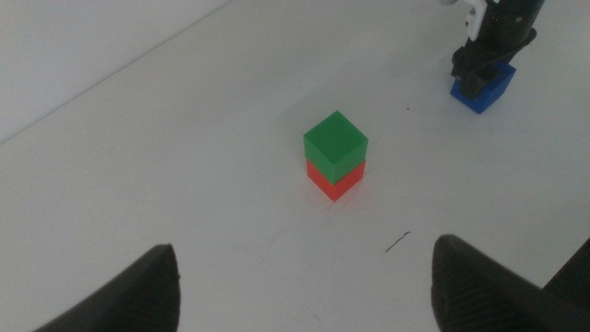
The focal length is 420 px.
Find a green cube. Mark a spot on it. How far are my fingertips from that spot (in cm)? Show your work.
Where the fingertips would meet: pixel (312, 268), depth ~ 11.9 cm
Green cube: pixel (335, 142), depth ~ 42.6 cm
Ahead = object depth - fingertip depth = 42.6 - 11.9 = 30.7 cm
Right of the fingertips ~ 3.3 cm
Down from the fingertips ~ -5.5 cm
Straight-line distance = sqrt(ahead**2 + right**2 + down**2) = sqrt(30.7**2 + 3.3**2 + (-5.5)**2) = 31.4 cm
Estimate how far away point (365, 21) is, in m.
0.66
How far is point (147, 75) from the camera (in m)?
0.65
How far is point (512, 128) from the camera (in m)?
0.54
